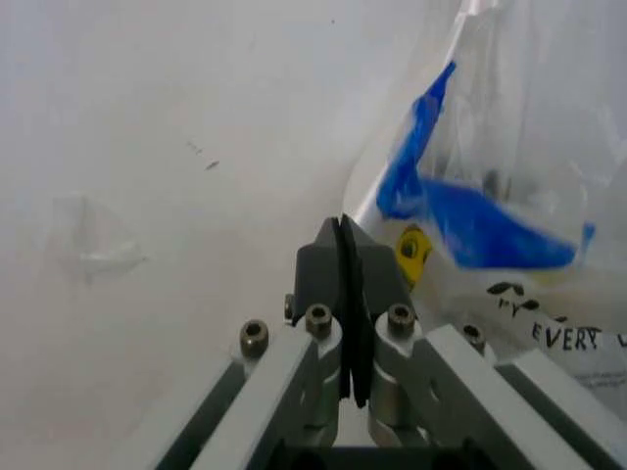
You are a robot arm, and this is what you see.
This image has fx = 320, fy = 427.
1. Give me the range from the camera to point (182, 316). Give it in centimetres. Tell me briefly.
The depth of point (182, 316) is 34.7 centimetres.
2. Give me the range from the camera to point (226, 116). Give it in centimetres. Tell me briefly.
The depth of point (226, 116) is 29.1 centimetres.
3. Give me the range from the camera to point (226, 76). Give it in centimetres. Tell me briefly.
The depth of point (226, 76) is 28.0 centimetres.
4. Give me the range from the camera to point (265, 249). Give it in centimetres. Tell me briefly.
The depth of point (265, 249) is 34.8 centimetres.
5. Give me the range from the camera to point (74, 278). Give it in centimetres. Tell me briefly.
The depth of point (74, 278) is 30.3 centimetres.
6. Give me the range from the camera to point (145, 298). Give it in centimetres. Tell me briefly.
The depth of point (145, 298) is 32.9 centimetres.
